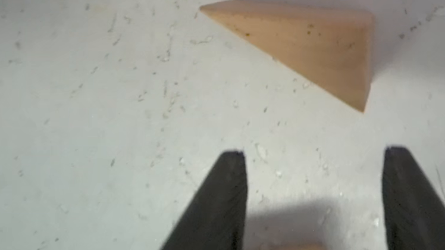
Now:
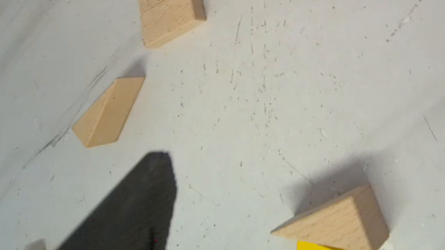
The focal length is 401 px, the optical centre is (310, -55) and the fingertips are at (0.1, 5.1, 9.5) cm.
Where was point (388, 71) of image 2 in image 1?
[393, 85]
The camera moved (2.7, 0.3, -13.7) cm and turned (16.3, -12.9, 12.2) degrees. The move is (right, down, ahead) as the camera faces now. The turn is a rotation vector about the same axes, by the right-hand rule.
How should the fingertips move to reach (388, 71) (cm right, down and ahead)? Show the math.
Match in image 1: (393, 85)
Lens distortion: small
With the camera's turn undone = (393, 85) rotated by (-16.3, 12.9, -12.2) degrees = (567, 214)
Parallax in x = 567 - 388 = 179 px
Pixels from centre = 567 - 310 = 257 px
Depth = (focal length * move right - pixels from centre * move ahead) / parallax = (401 * 2.7 - 257 * (-13.7)) / 179 = (1082.7 - (-3520.9)) / 179 = 4603.6 / 179 = 25.7 cm
Right of the camera ~ 5.0 cm
Down from the camera ~ 7.6 cm
Offset = (right, down, depth) - fingertips = (5.0, 7.6, 25.7) - (0.1, 5.1, 9.5) = (4.9, 2.5, 16.2) cm
Would the fingertips close on that exact spot? no
